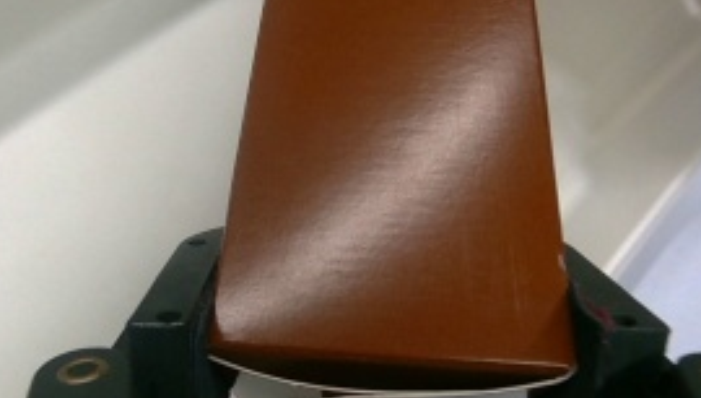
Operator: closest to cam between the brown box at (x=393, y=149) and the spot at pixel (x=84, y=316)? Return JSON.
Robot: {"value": "brown box at (x=393, y=149)"}
